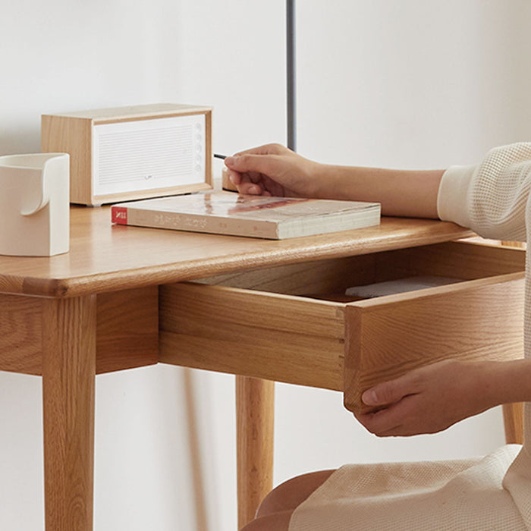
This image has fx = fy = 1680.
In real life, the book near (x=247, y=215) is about 0.3 metres long.
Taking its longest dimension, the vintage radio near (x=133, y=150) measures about 0.2 metres.
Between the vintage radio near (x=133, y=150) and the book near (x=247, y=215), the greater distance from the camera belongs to the vintage radio.
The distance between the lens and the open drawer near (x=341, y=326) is 1.5 metres.
